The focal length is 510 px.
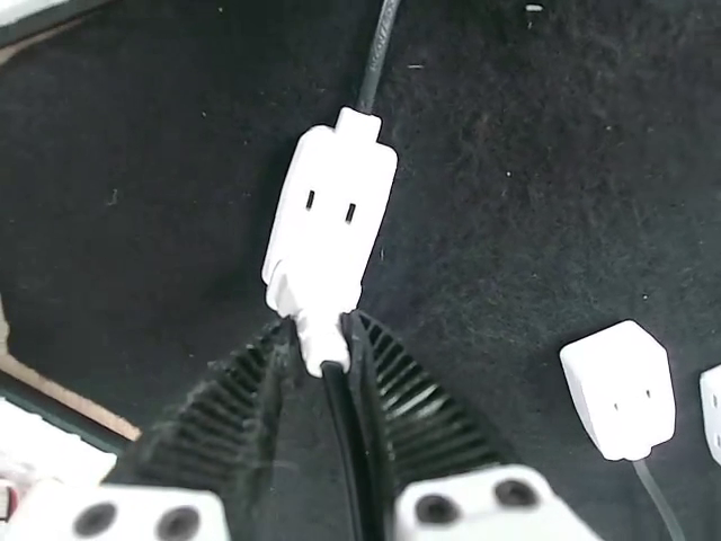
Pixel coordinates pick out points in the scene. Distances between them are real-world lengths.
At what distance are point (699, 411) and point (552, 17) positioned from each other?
0.166 m

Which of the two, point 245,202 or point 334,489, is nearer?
point 245,202

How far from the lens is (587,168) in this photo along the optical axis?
0.161 m

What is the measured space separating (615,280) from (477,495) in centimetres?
12.8

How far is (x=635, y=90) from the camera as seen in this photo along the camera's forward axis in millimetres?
152

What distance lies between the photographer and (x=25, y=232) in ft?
0.520

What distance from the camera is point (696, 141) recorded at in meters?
0.160

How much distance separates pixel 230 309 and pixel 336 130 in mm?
71

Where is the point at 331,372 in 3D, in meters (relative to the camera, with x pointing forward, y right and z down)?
(0.115, -0.005, 0.024)

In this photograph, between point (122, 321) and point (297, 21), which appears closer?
point (297, 21)

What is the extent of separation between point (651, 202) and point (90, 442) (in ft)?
0.687

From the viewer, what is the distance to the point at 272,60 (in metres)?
0.143

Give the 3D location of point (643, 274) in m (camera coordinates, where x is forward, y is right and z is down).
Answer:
(0.178, 0.100, 0.003)

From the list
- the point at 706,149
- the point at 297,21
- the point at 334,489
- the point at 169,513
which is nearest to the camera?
the point at 169,513

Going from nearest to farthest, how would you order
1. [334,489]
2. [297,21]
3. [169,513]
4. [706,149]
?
[169,513] → [297,21] → [706,149] → [334,489]

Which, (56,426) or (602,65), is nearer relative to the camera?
(602,65)

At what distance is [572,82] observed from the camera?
150 mm

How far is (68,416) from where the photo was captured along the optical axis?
182 millimetres

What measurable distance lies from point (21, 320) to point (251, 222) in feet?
0.277

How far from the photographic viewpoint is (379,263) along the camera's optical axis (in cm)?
17.0

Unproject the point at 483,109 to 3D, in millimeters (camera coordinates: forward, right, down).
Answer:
(152, 38, -46)

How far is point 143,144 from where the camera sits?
0.493 feet
